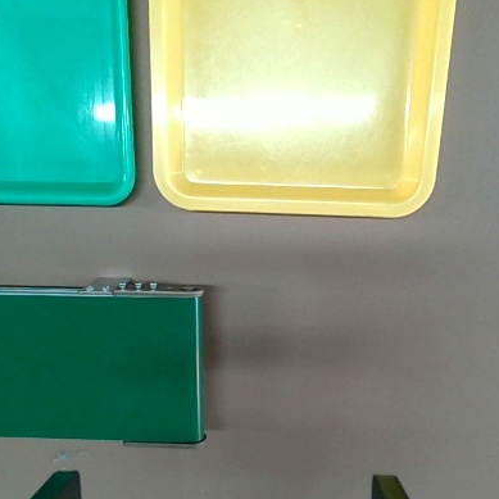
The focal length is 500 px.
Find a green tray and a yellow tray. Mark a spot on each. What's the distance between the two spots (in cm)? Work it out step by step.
Green tray: pixel (5, 193), depth: about 48.2 cm
Yellow tray: pixel (291, 200), depth: about 47.7 cm
Gap across the image: about 27.9 cm
Depth gap = 48.2 - 47.7 = 0.5 cm
Total distance = sqrt(gap across the image^2 + depth gap^2) = sqrt(27.9^2 + 0.5^2) = 27.9 cm
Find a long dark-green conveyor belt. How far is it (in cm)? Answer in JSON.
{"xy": [23, 364], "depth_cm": 47.6}
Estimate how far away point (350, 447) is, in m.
0.568
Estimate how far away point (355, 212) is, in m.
0.477
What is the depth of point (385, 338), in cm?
53.2
